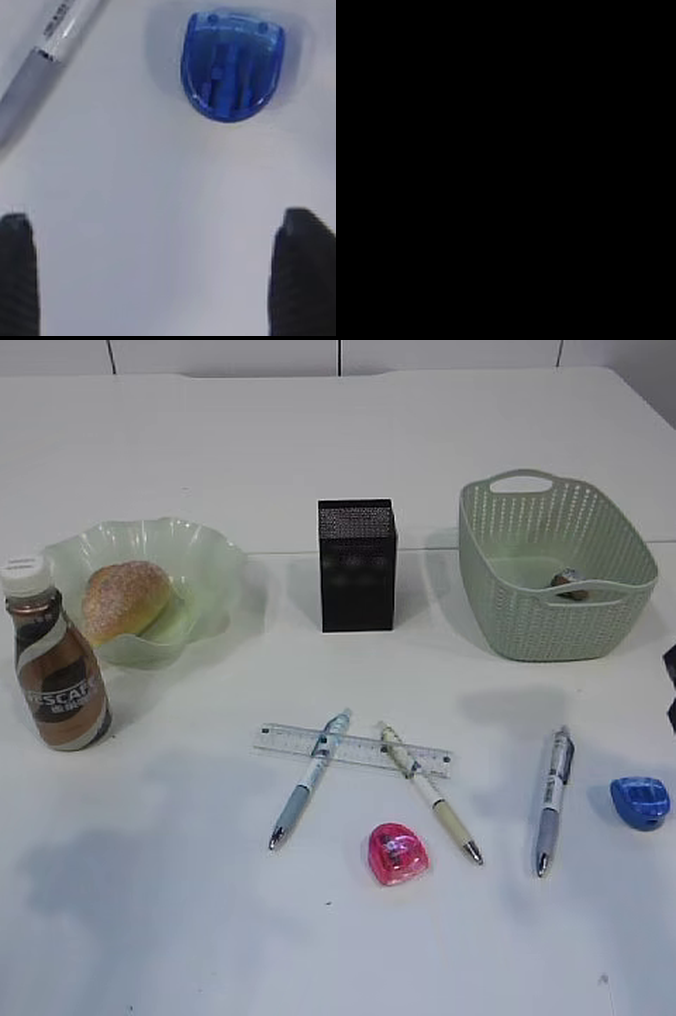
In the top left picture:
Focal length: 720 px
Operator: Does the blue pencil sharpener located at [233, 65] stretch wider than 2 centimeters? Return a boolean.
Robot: True
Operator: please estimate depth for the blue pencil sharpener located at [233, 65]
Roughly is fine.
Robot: 26 centimeters, roughly.
